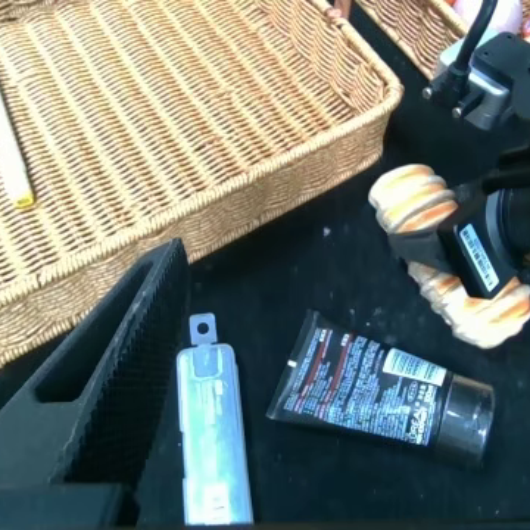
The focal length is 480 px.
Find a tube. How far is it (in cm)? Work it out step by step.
Location: (358, 387)
Endpoints: (287, 362), (486, 442)
Apparent size = √((486 - 287)² + (442 - 362)²) = 214 px
True size ≈ 12.9 cm
Depth = focal length · true size / apparent size = 480 · 12.9 / 214 = 28.9 cm
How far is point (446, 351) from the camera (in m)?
0.329
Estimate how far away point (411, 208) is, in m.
0.336
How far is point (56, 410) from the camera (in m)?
0.073
